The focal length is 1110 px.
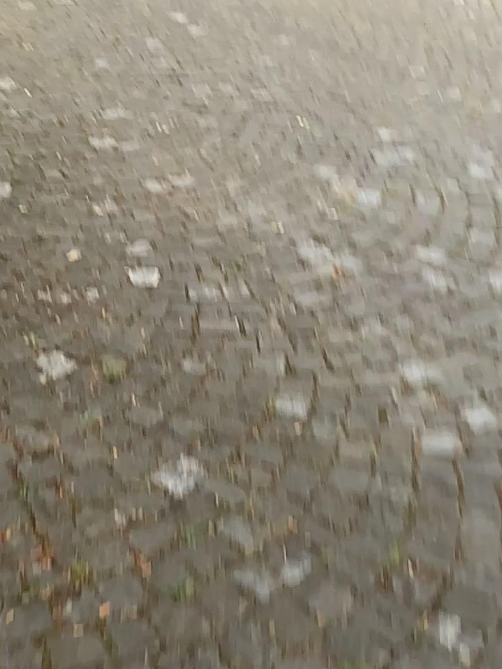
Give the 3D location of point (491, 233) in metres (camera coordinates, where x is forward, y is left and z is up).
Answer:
(3.87, -0.82, 0.35)

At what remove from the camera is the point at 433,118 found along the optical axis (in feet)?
16.0

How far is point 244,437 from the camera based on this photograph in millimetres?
2738

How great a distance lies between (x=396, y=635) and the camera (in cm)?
225

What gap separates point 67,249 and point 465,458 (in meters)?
1.41

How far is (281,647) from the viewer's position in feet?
7.22

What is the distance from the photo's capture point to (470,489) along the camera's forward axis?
2.64 metres

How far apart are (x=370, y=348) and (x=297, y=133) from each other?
5.41 feet

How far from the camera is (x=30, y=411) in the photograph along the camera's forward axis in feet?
8.99

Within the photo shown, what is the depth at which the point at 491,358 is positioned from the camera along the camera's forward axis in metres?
3.14

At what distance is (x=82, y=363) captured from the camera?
2935mm

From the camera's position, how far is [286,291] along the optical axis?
3.36m

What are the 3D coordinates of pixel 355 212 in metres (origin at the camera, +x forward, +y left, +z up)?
(3.90, -0.36, 0.43)

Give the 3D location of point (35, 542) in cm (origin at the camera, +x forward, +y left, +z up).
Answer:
(237, 45, -43)
